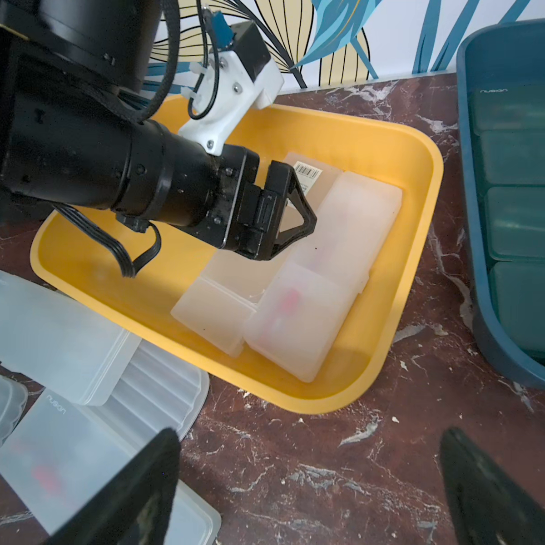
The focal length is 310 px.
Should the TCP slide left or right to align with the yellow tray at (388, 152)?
Right
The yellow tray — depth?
29.5 cm
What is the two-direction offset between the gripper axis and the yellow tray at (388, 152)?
Right by 7.6 cm / up by 5.0 cm
